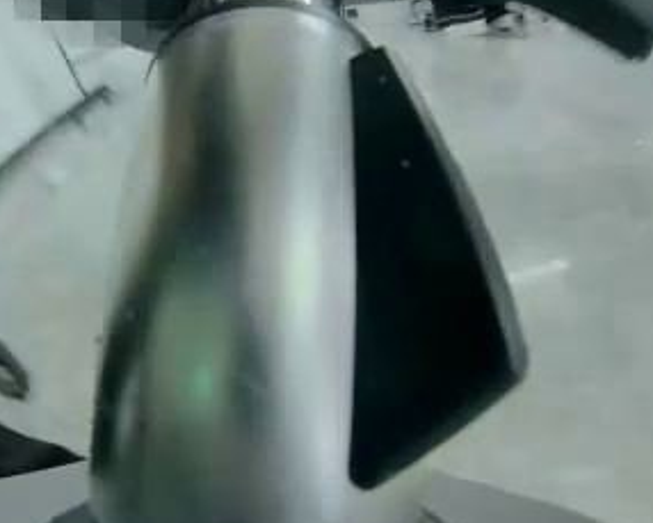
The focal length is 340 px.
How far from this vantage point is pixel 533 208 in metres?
0.617

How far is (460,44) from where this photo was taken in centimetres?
160.3

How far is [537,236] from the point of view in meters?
0.565

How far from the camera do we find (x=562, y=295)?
47.2 centimetres

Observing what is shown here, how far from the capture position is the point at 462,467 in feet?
1.107

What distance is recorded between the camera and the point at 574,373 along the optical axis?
1.269 ft

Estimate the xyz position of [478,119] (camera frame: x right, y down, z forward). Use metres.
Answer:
(0.429, -0.386, 0.914)

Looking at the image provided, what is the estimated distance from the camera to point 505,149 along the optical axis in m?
0.783

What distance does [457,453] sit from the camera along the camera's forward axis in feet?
1.145

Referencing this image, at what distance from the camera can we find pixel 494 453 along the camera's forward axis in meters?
0.341

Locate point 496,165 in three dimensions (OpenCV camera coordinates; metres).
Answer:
(0.379, -0.208, 0.738)
